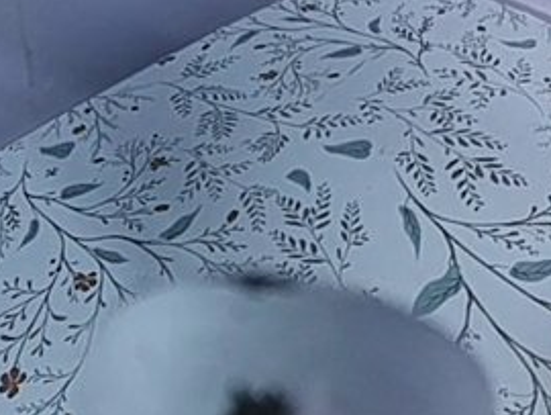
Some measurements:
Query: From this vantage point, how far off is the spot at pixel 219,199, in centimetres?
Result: about 43 cm
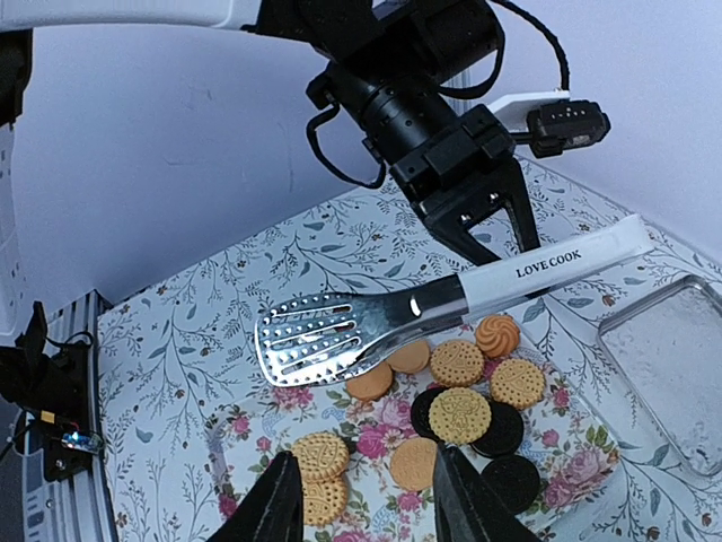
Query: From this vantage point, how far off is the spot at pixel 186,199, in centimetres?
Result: about 54 cm
